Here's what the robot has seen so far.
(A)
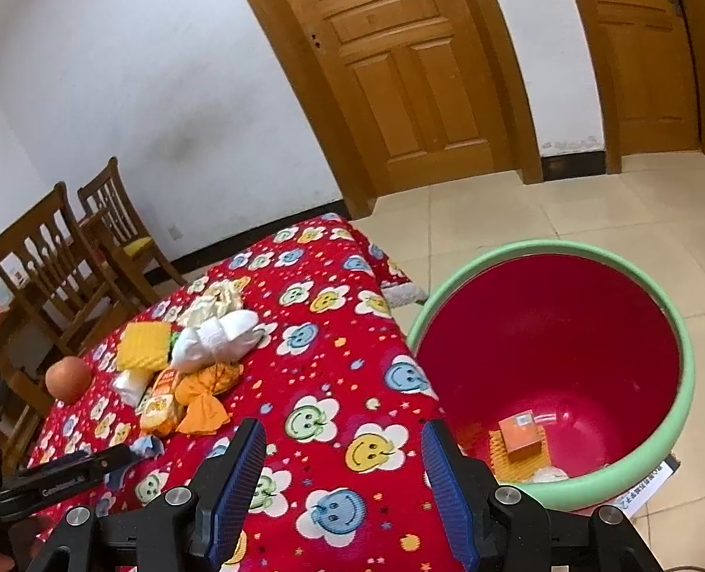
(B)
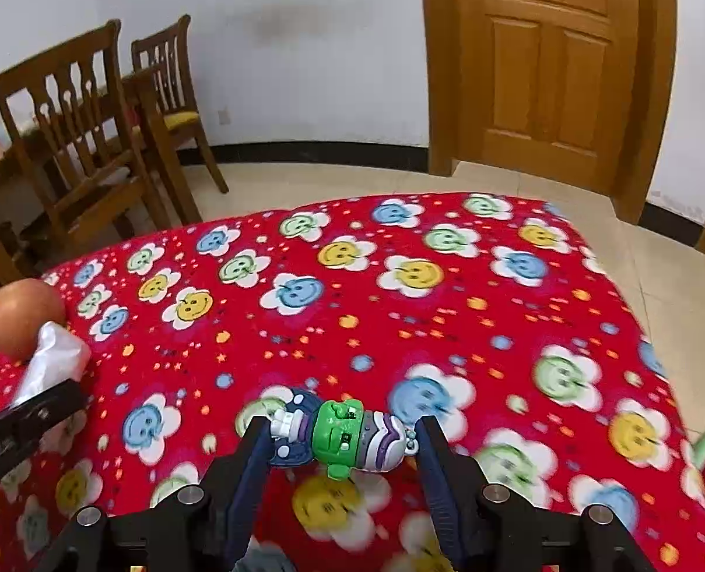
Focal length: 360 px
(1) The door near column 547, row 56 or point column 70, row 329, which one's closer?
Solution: Point column 70, row 329.
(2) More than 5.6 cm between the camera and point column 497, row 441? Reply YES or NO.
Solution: YES.
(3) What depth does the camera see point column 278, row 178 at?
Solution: 168.7 cm.
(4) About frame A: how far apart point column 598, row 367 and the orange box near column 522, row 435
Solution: 12.0 cm.
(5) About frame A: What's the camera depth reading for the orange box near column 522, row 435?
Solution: 35.7 cm.
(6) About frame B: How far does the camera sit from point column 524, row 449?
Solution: 12.9 cm.
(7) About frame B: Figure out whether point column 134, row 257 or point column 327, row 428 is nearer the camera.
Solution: Point column 327, row 428.
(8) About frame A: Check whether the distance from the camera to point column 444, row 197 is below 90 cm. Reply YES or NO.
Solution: NO.
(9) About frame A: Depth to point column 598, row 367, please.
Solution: 32.3 cm.
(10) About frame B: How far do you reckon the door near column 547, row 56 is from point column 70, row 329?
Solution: 171.6 cm.
